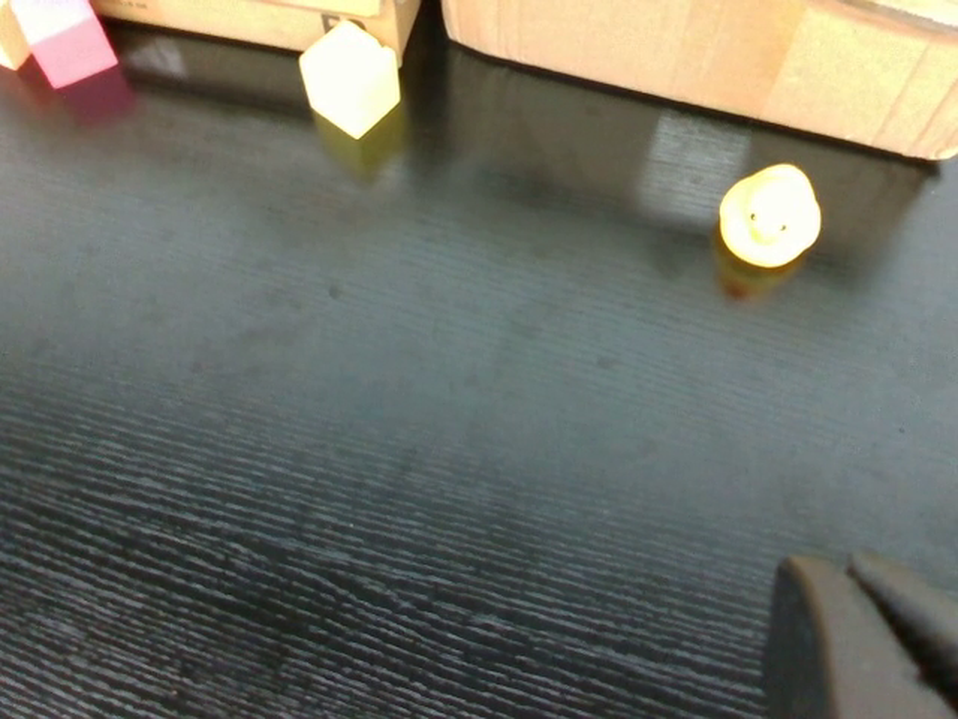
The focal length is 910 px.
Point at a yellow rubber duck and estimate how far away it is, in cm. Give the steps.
Location: (770, 213)
Opposite edges: (750, 175), (789, 261)
Size in pixels = sqrt((789 - 750)**2 + (261 - 175)**2) = 94 px
Real size ~ 4.6 cm
Distance = focal length * real size / size in pixels = 910 * 4.6 / 94 = 44.5 cm
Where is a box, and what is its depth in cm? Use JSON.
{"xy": [862, 71], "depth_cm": 43.5}
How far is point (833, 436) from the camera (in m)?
0.422
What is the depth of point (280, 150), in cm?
48.3
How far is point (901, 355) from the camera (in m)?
0.437
